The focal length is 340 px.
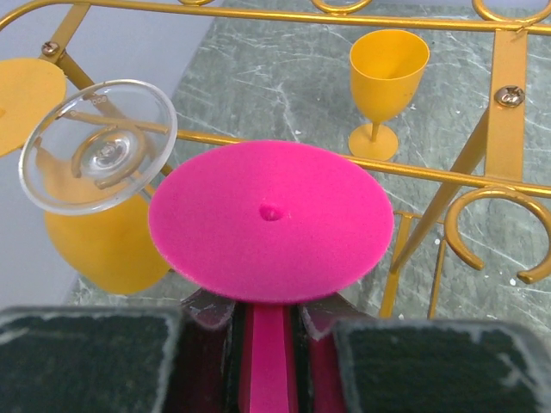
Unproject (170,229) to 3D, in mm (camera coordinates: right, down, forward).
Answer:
(-30, 6, 96)

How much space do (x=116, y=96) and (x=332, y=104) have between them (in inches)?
18.13

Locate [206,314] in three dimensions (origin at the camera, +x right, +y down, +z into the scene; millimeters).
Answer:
(-16, 24, 77)

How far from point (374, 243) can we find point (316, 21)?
0.125 metres

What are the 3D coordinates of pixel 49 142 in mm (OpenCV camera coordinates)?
(-100, -30, 149)

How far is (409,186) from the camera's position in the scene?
48.0cm

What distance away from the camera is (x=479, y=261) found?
0.101 meters

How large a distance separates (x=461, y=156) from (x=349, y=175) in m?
0.087

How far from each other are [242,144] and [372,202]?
5.3 centimetres

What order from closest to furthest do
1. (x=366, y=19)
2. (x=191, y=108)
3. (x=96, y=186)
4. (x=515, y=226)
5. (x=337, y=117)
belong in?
(x=96, y=186) < (x=366, y=19) < (x=515, y=226) < (x=337, y=117) < (x=191, y=108)

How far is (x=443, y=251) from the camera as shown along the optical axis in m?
0.430

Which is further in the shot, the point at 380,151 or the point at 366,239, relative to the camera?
the point at 380,151

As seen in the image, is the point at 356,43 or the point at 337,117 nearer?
the point at 356,43

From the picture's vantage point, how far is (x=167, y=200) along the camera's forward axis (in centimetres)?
10.4

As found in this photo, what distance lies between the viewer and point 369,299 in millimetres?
420

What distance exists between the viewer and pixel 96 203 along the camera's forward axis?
12.8 cm

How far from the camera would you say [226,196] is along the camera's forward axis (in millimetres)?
109

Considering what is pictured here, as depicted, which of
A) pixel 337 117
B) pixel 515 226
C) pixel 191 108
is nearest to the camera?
pixel 515 226

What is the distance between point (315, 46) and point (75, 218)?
0.559m

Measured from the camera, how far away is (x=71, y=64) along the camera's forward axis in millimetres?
196

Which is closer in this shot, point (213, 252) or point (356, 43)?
point (213, 252)

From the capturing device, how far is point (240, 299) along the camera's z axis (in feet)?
0.270

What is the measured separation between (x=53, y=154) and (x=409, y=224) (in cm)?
37.0
